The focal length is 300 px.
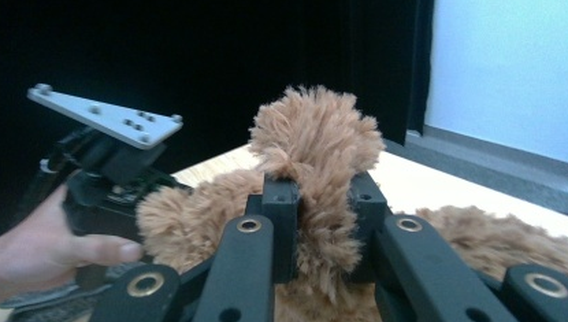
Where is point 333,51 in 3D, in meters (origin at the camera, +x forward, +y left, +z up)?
(1.424, -0.237, 0.526)

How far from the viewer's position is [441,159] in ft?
5.546

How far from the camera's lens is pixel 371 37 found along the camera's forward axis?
141.5 centimetres

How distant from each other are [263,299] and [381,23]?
153.4cm

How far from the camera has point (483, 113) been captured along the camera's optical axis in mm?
1551

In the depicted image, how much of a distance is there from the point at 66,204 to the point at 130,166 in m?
0.058

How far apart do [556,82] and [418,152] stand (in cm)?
69.0

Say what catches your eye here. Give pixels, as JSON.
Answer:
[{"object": "fluffy limb", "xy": [318, 174]}]

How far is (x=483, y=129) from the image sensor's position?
5.193 ft

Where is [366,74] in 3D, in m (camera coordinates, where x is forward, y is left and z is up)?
(1.511, -0.419, 0.440)

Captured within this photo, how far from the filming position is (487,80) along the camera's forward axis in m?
1.471

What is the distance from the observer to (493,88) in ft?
4.826

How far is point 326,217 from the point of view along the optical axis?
0.082 meters

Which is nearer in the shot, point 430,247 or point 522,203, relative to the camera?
point 430,247

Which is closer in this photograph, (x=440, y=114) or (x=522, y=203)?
(x=522, y=203)

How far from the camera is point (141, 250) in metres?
0.219

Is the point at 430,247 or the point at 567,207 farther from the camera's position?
the point at 567,207

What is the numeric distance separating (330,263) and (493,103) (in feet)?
5.897
